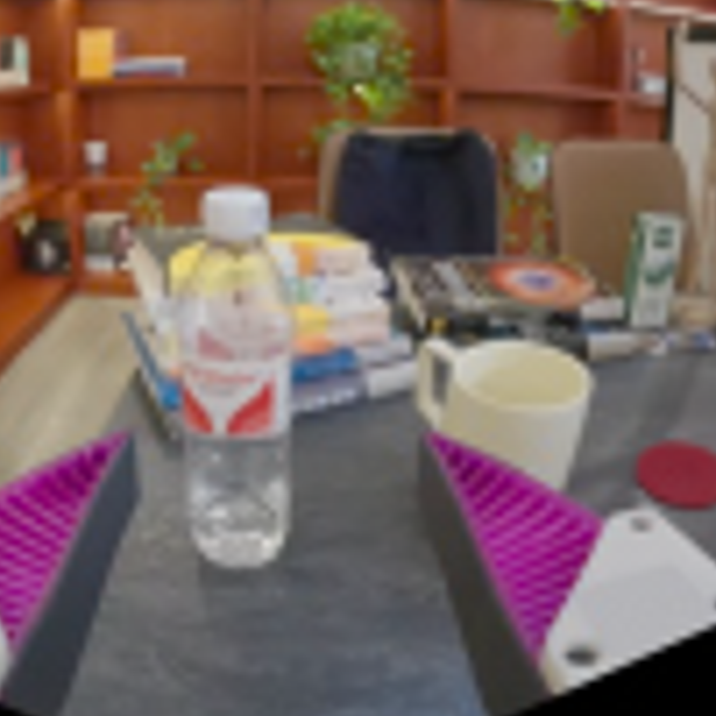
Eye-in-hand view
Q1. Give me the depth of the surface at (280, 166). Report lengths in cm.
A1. About 254.3 cm.

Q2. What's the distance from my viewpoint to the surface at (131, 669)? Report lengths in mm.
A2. About 278 mm.

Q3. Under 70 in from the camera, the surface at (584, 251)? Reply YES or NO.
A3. YES.

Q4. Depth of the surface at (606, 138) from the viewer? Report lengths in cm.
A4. About 249.5 cm.

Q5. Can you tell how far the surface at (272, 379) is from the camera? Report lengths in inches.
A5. About 11.7 in.

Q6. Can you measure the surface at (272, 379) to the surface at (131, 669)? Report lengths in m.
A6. About 0.175 m.

